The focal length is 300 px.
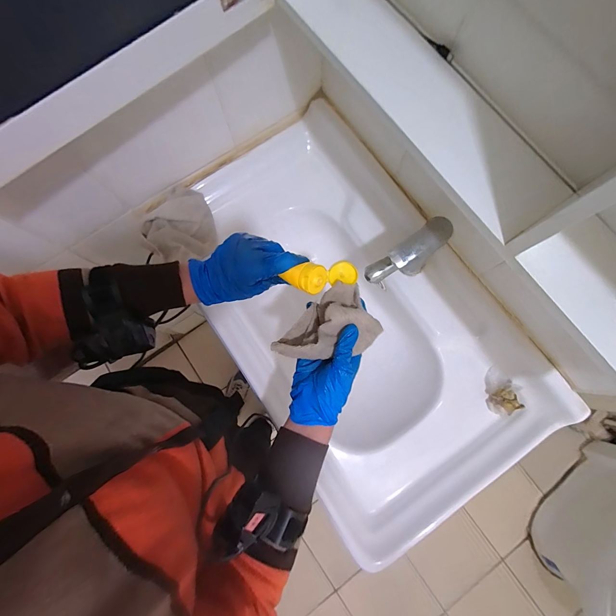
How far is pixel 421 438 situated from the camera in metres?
0.62

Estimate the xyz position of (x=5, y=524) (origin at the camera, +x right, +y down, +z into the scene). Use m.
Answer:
(-0.171, 0.123, 0.170)

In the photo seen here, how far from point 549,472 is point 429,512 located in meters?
1.30

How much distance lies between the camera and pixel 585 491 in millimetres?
1215

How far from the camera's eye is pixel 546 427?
1.809 ft

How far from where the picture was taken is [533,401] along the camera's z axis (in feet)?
1.92

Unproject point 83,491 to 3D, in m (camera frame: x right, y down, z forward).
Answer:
(-0.169, 0.137, 0.225)

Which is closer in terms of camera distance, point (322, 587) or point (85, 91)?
point (85, 91)

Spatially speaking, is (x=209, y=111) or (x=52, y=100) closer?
(x=52, y=100)

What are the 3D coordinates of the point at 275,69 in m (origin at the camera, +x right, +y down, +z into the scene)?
(-0.062, -0.452, 0.569)

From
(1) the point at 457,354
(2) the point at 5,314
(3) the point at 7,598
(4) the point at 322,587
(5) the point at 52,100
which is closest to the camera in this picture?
(3) the point at 7,598

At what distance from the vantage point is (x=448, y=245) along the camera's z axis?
593 mm

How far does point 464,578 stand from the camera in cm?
132.4

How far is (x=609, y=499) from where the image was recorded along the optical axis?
43.98 inches

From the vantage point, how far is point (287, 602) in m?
1.27

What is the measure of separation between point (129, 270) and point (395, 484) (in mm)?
591

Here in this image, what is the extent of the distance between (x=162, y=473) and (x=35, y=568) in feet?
0.42

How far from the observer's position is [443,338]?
649mm

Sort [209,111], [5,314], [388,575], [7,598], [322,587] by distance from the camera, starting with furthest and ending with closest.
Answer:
1. [388,575]
2. [322,587]
3. [209,111]
4. [5,314]
5. [7,598]

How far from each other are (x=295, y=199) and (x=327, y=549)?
1522mm

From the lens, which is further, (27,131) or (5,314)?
(27,131)

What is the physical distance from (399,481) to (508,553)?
48.55 inches

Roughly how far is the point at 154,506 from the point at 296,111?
30.02 inches
